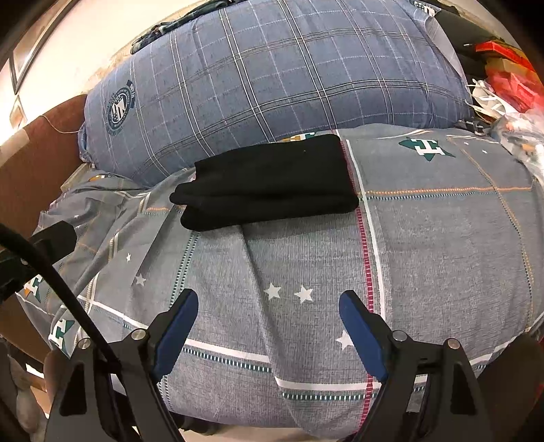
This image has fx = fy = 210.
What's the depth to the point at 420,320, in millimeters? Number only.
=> 131
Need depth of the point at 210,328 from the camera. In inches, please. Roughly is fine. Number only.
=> 7
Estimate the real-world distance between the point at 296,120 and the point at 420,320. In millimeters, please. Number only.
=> 459
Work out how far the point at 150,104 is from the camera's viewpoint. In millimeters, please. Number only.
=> 449
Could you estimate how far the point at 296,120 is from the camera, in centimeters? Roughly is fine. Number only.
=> 45
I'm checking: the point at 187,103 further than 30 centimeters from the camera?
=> Yes.
